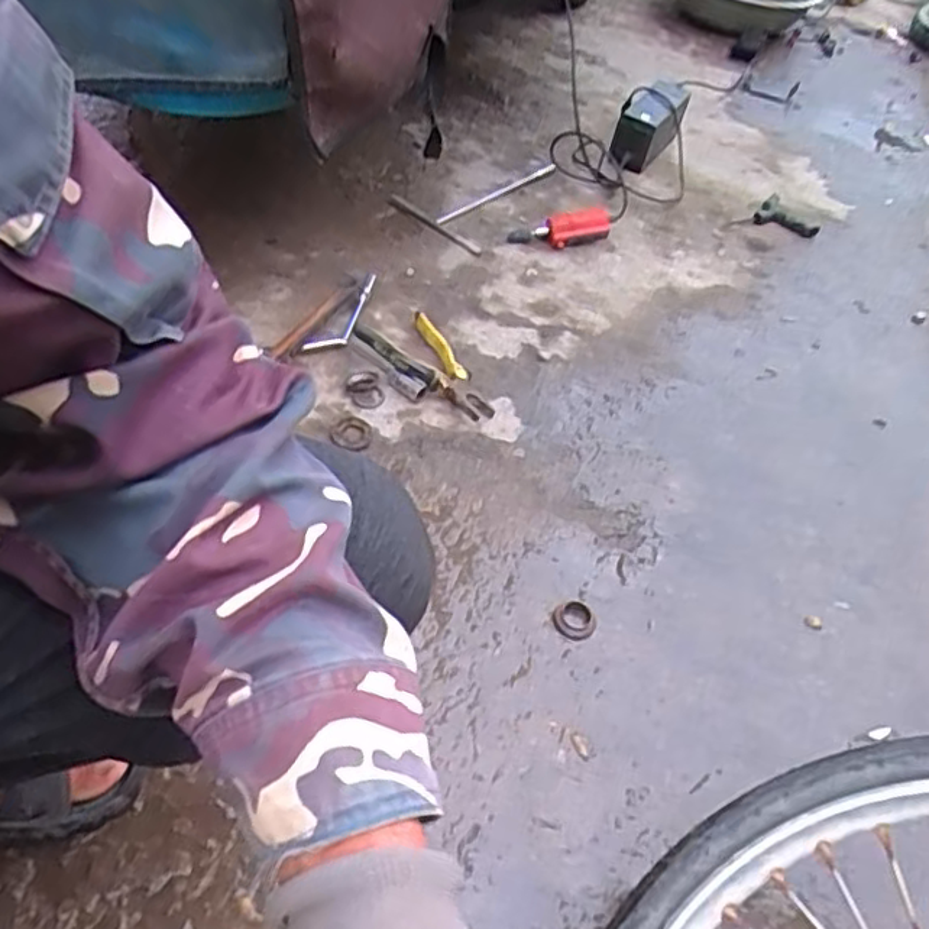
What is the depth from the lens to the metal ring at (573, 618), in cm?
78.2
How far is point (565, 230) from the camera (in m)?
1.157
